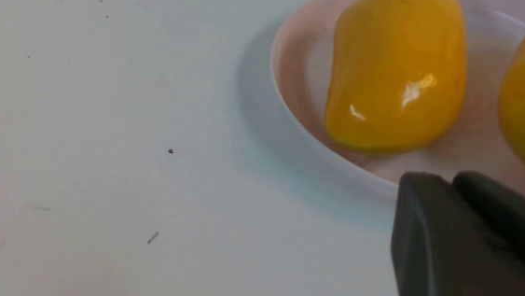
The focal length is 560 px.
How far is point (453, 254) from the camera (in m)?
0.078
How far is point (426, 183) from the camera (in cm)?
10.5
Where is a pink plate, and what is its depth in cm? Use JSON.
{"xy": [495, 8], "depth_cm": 35.3}
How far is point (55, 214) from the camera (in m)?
0.258
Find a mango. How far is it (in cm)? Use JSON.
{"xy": [395, 92], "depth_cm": 24.2}
